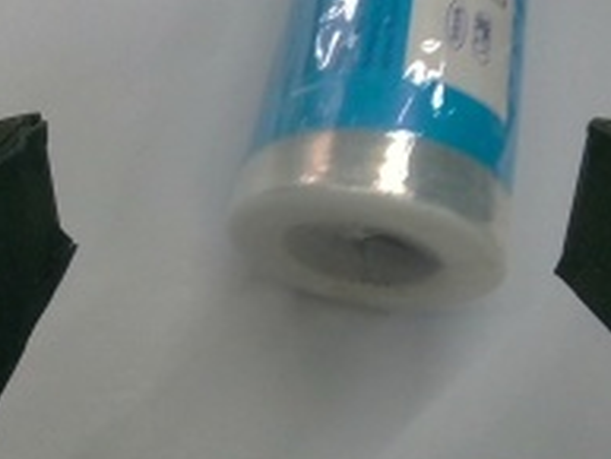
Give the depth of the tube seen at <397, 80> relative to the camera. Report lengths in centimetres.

13.6 cm

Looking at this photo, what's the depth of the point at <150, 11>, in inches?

8.0 in

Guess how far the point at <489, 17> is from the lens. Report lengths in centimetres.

14.8 cm

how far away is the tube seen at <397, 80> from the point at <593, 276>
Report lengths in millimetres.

55 mm

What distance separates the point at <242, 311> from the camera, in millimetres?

171 mm

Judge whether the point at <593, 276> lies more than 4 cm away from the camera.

Yes

